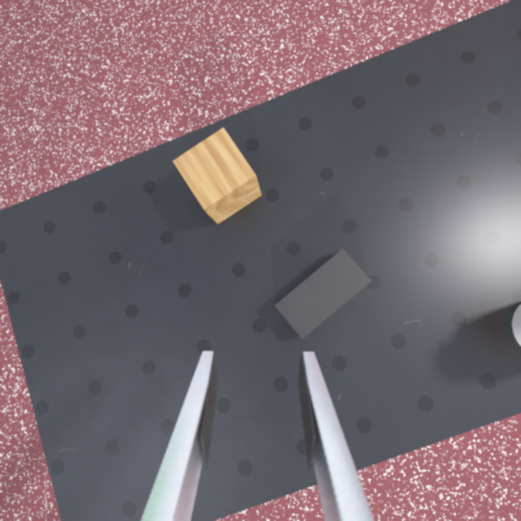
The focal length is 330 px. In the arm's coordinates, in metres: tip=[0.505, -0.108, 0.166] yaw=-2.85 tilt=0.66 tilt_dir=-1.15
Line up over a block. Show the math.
Block: at (323, 293)
Going straight down, the gripper lands at: (274, 335)
Offset right in the picture ≈ 0.037 m
Offset up in the picture ≈ 0.033 m
Picture right, in the arm's axes = (cos(yaw), sin(yaw)) = (cos(-2.85), sin(-2.85)) = (-0.958, -0.287)
Picture up, in the arm's axes = (-sin(yaw), cos(yaw)) = (0.287, -0.958)
Move = offset right × picture right + offset up × picture up = 0.037 × (-0.958, -0.287) + 0.033 × (0.287, -0.958) = (-0.026, -0.042) m
Target = tip + move = (0.505, -0.108) + (-0.026, -0.042) = (0.479, -0.150) m
Distance to move = √((-0.026)² + (-0.042)²) = 0.049 m
Already lined up (within 0.02 m)? 0.049 ≥ 0.02, so no
